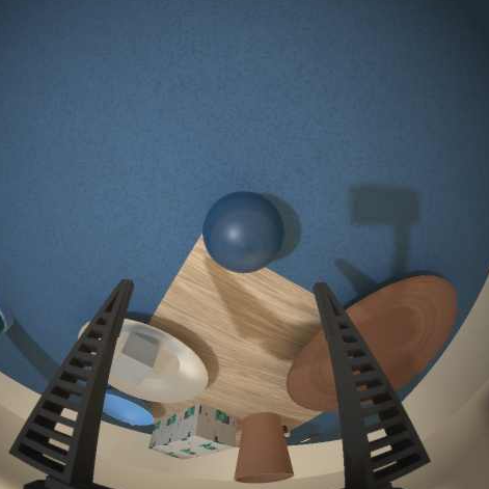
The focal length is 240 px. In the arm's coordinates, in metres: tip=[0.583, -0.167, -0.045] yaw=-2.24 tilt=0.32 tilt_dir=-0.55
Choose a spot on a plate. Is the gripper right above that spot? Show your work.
Plate: at (168, 371)
Going straight down, the gripper lands at: (225, 265)
Gap right in the picture ≈ -0.070 m
Gap up in the picture ≈ -0.185 m
Picture right, in the arm's axes = (cos(yaw), sin(yaw)) = (cos(-2.24), sin(-2.24)) = (-0.620, -0.784)
Picture up, in the arm's axes = (-sin(yaw), cos(yaw)) = (0.784, -0.620)
Move = gap right * picture right + gap up * picture up = -0.070 * (-0.620, -0.784) + (-0.185) * (0.784, -0.620) = (-0.102, 0.170) m
Target = tip + move = (0.583, -0.167) + (-0.102, 0.170) = (0.481, 0.003) m
Distance to move = sqrt((-0.102)^2 + 0.170^2) = 0.198 m
Lined up (within 0.02 m)? 0.198 >= 0.02, so no
